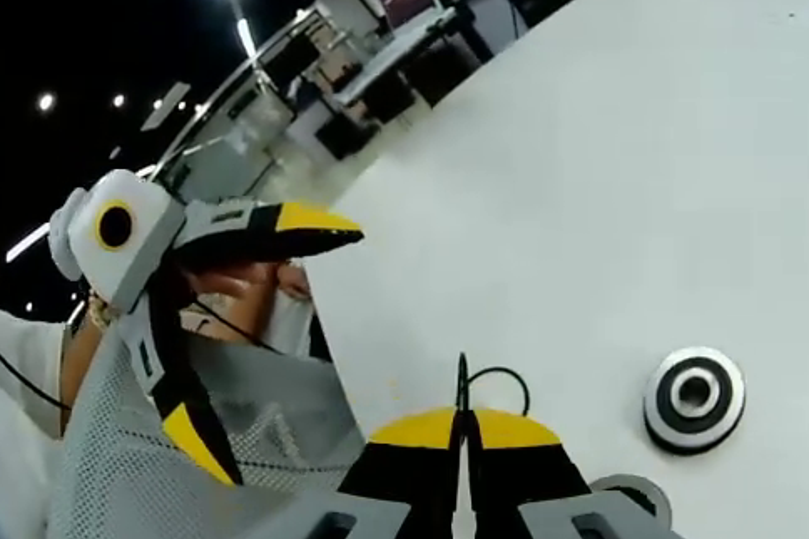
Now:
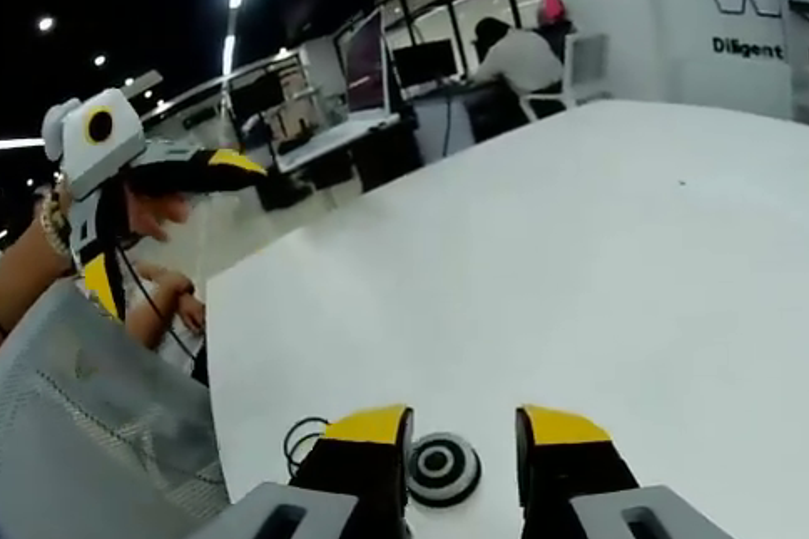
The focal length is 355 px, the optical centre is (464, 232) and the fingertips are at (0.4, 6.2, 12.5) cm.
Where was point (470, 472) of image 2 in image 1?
[738, 404]
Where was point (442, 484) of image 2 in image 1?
[700, 424]
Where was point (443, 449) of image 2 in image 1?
[703, 372]
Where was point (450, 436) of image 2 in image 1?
[708, 351]
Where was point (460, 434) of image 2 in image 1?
[718, 348]
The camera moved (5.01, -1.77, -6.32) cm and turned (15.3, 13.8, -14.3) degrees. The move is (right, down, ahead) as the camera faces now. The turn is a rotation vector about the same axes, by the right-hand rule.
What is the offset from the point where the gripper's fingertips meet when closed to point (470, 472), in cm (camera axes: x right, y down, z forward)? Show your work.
Same point in image 1: (738, 404)
Lens distortion: too large to triangulate
Estimated depth ≈ 15.2 cm
Right of the camera ≈ 0.3 cm
Down from the camera ≈ 12.4 cm
Offset = (right, down, depth) − fingertips = (0.3, 12.4, 15.2) − (0.4, 6.2, 12.5) = (-0.1, 6.2, 2.7) cm
Would the fingertips close on that exact spot? no
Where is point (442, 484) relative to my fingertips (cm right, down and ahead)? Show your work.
Same point in image 1: (700, 424)
Lens distortion: too large to triangulate
Estimated depth ≈ 14.8 cm
Right of the camera ≈ -1.1 cm
Down from the camera ≈ 12.9 cm
Offset = (right, down, depth) − fingertips = (-1.1, 12.9, 14.8) − (0.4, 6.2, 12.5) = (-1.5, 6.7, 2.3) cm
Would the fingertips close on that exact spot? no
